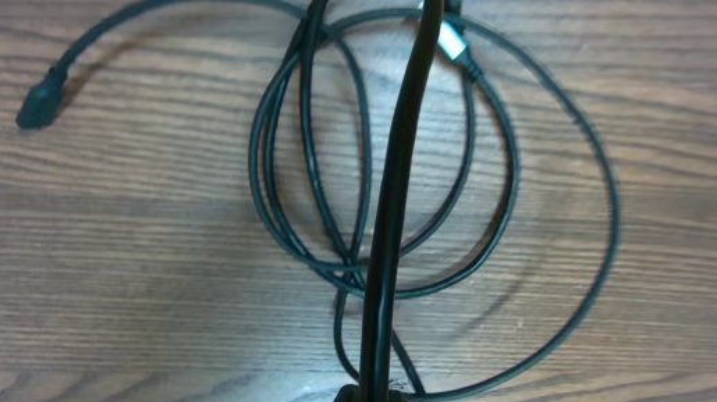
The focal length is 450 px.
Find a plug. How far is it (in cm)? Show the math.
Pixel: (38, 111)
Opposite edges: (30, 128), (59, 70)
Apparent span = √((59 − 30)² + (128 − 70)²) = 65 px
Actual span ≈ 3.0 cm
Distance = focal length × actual span ÷ apparent span = 450 × 3.0 ÷ 65 = 20.8 cm
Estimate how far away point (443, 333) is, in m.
0.248
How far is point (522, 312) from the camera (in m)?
0.250
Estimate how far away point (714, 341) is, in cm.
26.9
